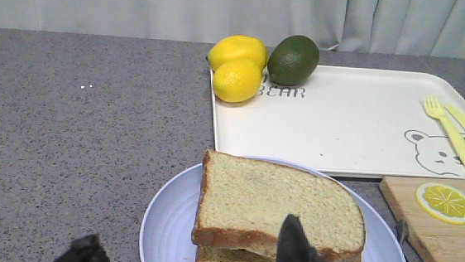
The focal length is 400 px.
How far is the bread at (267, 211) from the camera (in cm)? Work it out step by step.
Actual span ≈ 14.1 cm
Endpoints: (199, 197), (364, 231)
Apparent span = sqrt((364 - 199)^2 + (231 - 197)^2) = 168 px
Depth = focal length * actual span / apparent span = 400 * 14.1 / 168 = 33.6 cm
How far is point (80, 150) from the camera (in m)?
0.46
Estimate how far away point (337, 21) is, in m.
0.70
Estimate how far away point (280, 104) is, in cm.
57.8
